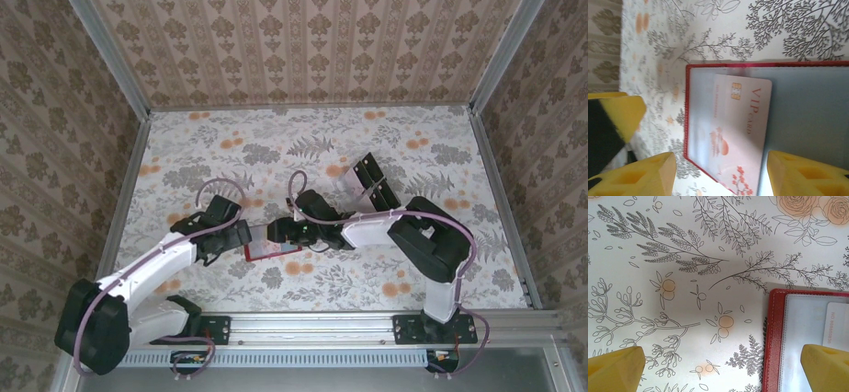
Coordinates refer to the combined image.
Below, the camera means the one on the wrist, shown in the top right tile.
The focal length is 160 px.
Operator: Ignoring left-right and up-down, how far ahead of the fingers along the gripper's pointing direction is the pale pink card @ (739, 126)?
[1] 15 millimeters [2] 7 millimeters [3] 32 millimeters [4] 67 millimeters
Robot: [3]
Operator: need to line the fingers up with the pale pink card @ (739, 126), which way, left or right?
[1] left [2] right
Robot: [2]
